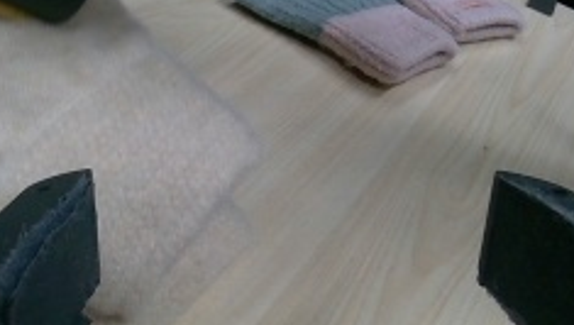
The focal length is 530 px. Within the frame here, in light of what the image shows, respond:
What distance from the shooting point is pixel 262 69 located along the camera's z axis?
11.11 inches

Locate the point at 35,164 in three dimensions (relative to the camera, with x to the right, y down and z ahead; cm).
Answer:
(-6.7, 0.1, 13.6)

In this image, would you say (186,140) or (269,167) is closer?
(186,140)

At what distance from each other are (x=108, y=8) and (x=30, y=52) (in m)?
0.028

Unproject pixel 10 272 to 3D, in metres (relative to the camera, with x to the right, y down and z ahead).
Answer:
(-0.035, 0.014, 0.064)

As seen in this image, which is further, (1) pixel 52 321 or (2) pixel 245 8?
(2) pixel 245 8

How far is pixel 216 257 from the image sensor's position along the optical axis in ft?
0.596

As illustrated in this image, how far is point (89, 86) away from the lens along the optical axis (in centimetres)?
14.7

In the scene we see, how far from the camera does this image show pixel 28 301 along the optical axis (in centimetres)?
6.7

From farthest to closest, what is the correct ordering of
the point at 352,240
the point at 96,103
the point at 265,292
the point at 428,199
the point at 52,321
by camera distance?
1. the point at 428,199
2. the point at 352,240
3. the point at 265,292
4. the point at 96,103
5. the point at 52,321

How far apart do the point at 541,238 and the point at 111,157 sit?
0.107 m

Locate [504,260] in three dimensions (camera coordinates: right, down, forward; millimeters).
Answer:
(37, 17, 95)

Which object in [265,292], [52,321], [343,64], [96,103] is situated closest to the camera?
[52,321]

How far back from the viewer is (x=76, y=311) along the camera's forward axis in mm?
84

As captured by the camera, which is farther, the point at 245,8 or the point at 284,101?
the point at 245,8

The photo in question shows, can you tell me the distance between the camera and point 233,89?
263 millimetres

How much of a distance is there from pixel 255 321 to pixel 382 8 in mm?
226

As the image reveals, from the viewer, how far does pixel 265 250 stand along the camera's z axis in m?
0.198

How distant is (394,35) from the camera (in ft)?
0.998

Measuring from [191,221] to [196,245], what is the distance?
0.077ft

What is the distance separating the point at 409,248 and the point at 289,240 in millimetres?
50

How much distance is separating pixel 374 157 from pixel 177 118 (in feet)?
0.402

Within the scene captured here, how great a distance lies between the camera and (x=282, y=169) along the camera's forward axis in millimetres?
232
